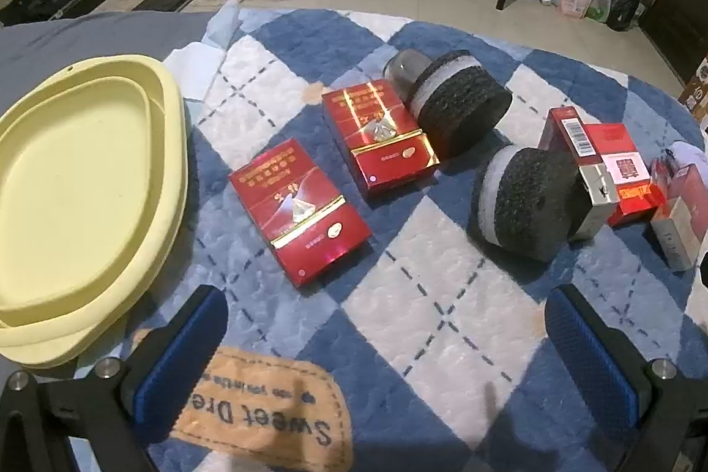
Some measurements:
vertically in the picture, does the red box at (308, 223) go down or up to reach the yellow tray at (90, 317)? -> down
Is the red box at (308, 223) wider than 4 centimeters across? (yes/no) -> yes
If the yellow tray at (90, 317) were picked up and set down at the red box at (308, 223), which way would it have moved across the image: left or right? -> right
